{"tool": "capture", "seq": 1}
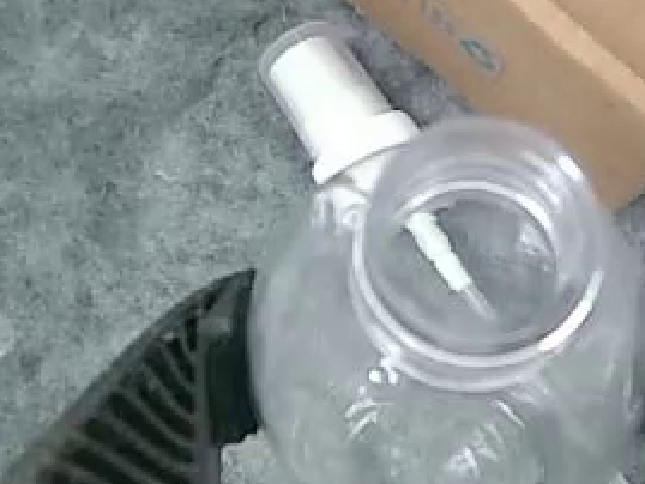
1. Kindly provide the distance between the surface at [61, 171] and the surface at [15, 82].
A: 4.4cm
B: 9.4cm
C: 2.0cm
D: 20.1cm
C
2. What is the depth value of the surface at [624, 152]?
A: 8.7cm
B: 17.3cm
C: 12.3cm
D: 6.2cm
B
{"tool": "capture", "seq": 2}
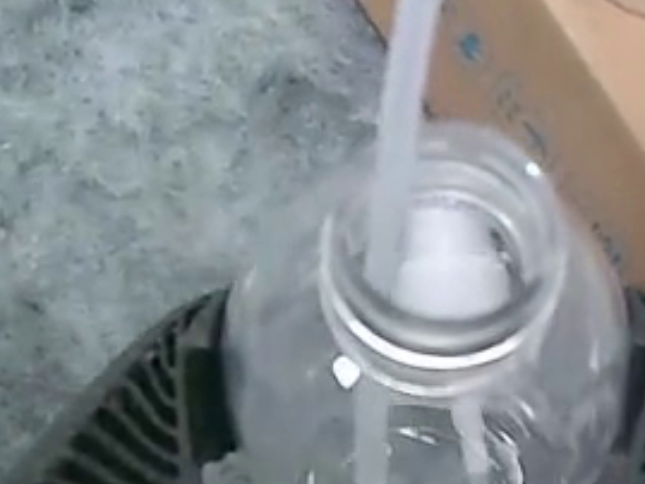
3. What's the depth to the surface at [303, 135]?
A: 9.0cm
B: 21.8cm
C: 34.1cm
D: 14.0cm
B
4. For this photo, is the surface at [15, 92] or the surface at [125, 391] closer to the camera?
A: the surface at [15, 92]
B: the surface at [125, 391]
B
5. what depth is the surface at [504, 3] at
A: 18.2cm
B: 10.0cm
A
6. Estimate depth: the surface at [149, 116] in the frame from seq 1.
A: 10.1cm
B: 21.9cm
B
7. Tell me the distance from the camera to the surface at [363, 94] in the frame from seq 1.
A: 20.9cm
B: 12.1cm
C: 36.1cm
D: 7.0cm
A
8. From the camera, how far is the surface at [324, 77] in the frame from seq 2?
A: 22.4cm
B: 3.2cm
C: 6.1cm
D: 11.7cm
A
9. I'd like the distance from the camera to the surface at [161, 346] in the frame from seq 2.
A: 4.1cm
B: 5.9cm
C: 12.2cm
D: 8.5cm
C
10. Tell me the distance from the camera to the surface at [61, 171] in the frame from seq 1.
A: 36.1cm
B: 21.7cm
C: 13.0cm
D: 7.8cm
B
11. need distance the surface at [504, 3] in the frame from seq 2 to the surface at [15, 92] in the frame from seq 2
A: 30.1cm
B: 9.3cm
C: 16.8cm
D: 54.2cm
B
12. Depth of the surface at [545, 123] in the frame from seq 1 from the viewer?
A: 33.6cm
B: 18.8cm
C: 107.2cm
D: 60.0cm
B
